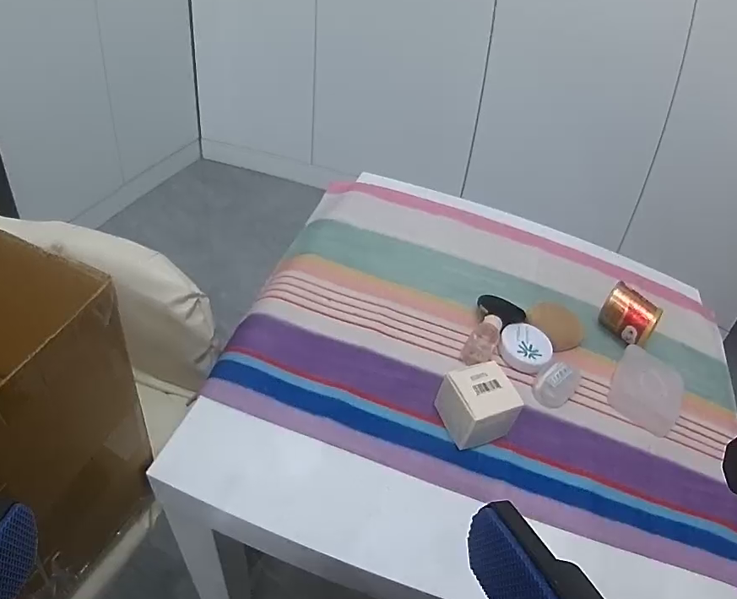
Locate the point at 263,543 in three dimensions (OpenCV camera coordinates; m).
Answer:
(-0.074, 0.185, 0.356)

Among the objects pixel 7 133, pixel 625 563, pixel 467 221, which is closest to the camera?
pixel 625 563

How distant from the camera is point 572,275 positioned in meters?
0.64

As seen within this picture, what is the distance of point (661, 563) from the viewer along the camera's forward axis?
0.36m

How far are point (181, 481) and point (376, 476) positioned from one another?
5.95 inches

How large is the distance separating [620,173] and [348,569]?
1223mm

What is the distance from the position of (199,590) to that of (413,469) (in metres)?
0.36

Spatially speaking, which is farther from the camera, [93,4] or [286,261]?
[93,4]

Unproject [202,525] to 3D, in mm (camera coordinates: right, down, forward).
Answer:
(-129, 181, 372)

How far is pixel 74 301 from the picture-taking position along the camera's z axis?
11.29 inches

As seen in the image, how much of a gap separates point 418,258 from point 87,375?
42.4 centimetres

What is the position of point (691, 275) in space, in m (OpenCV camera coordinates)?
(0.928, -0.091, 1.264)

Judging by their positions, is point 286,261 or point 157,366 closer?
point 157,366

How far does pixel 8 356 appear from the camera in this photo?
39.1 cm

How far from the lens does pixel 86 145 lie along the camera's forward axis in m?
1.21

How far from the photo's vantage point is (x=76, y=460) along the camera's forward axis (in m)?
0.27

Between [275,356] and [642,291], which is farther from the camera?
[642,291]

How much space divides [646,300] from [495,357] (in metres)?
0.21

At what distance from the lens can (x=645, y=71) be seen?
40.72 inches

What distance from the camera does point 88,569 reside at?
1.079 feet

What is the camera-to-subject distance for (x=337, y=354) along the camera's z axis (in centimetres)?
47.8

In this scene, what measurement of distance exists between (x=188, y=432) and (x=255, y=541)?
104 millimetres

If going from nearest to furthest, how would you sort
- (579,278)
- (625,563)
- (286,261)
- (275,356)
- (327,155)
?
(625,563) < (275,356) < (286,261) < (579,278) < (327,155)
